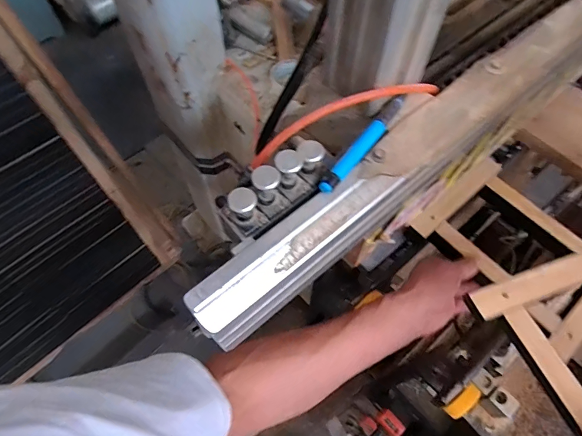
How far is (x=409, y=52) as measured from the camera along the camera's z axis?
0.931 feet

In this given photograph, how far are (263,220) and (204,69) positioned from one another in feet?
2.06

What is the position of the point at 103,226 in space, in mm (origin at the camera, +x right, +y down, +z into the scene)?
(-308, 14, 633)

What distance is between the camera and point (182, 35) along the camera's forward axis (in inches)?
27.75

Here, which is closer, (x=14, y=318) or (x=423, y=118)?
(x=423, y=118)

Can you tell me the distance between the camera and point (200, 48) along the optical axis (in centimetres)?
75.1

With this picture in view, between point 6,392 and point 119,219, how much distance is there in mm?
467

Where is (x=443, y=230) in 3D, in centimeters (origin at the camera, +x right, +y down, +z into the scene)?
(20.5, 1.7, 51.4)

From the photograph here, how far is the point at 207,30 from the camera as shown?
73.5 centimetres

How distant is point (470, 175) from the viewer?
54.4 centimetres

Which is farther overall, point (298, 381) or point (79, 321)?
point (79, 321)

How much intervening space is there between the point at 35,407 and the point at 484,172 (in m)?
0.56

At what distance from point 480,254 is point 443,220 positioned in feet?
0.21

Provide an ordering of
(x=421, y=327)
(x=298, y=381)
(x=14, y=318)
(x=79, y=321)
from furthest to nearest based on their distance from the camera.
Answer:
1. (x=79, y=321)
2. (x=14, y=318)
3. (x=421, y=327)
4. (x=298, y=381)

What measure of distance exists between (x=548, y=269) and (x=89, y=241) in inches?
25.38

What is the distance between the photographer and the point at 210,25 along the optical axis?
733 millimetres

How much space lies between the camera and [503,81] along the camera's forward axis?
0.34 m

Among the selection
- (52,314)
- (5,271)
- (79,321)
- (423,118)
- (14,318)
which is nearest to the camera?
(423,118)

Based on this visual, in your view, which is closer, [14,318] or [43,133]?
[43,133]

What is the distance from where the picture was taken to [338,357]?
1.317 feet

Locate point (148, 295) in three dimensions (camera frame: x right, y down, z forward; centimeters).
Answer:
(-65.4, 35.6, 176.5)

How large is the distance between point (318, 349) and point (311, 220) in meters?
0.18

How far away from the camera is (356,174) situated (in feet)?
0.95
